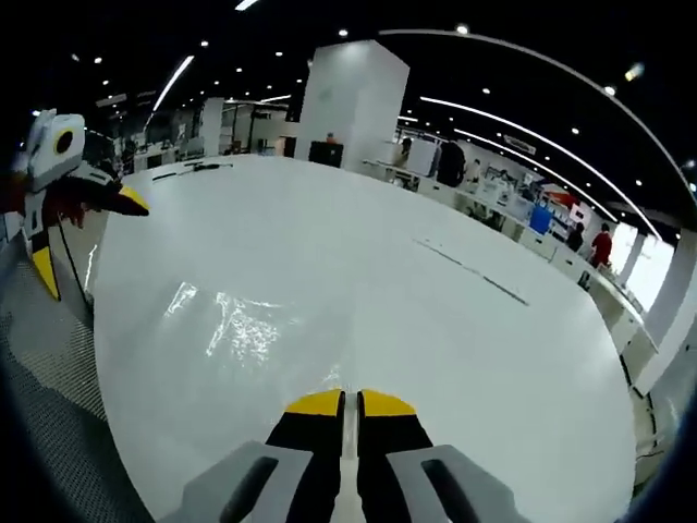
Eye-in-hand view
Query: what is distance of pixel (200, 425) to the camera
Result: 0.116 metres
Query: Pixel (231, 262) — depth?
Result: 0.288 metres
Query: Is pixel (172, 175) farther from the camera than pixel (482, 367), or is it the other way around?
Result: pixel (172, 175)
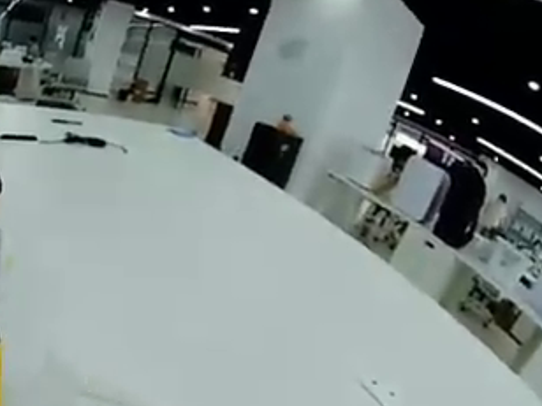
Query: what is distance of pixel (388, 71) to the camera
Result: 2.982 metres
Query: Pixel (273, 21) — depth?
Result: 3.019 metres
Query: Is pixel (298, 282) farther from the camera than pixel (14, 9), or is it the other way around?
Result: pixel (14, 9)
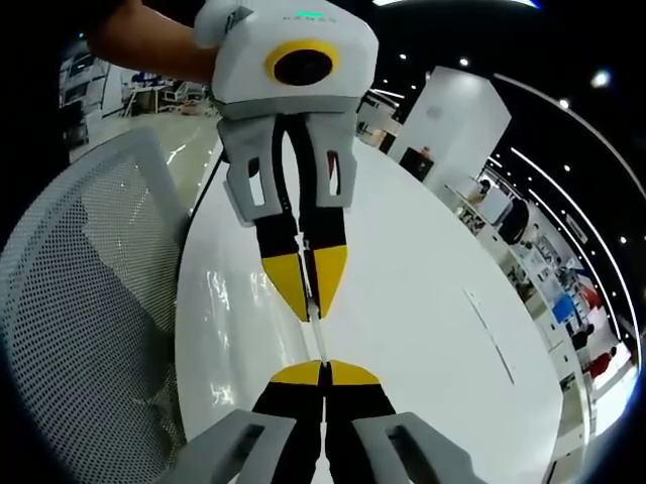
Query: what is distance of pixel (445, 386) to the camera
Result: 0.237 metres
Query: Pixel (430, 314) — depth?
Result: 0.340 metres
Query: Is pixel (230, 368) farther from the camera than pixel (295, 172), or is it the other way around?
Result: pixel (295, 172)
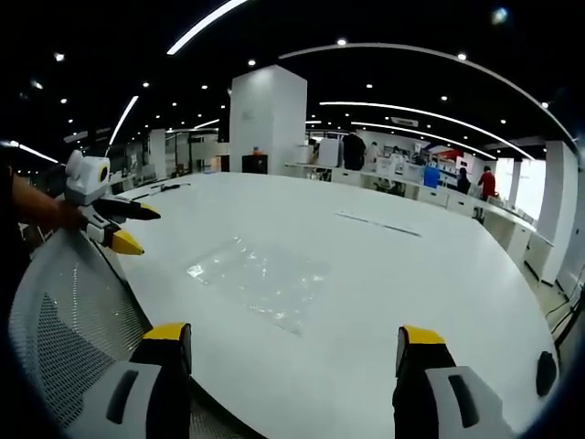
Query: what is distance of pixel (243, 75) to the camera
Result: 2.365 metres
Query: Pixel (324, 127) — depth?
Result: 5.398 metres
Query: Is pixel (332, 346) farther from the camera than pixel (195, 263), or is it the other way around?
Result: pixel (195, 263)
